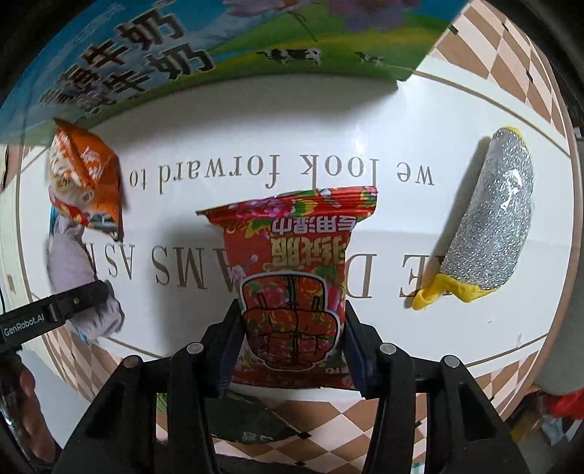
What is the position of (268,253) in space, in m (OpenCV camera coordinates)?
(-0.008, 0.003, 0.084)

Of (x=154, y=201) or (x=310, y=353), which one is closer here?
(x=310, y=353)

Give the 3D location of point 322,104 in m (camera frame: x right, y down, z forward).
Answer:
(0.017, -0.079, 0.107)

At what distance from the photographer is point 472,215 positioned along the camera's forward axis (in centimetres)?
10.0

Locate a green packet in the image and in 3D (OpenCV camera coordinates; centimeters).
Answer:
[248, 419], at (-3.7, 15.3, 15.4)

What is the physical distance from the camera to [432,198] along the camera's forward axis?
111 mm

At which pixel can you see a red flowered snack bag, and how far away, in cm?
[296,277], 8.4 cm

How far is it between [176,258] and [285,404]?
13.9 centimetres

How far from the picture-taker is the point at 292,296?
86 mm

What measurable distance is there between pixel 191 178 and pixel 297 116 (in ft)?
0.234

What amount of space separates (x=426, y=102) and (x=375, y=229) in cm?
9.0

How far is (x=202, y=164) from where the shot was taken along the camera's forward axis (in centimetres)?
11.9

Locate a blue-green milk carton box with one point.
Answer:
(219,47)

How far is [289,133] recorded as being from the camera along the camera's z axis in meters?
0.112

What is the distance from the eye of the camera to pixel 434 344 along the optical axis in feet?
0.421

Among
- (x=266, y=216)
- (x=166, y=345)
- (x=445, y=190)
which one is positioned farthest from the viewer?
(x=166, y=345)

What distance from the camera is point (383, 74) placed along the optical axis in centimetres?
9.3

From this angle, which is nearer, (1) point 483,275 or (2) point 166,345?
(1) point 483,275

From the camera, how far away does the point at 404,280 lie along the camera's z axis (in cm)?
12.2
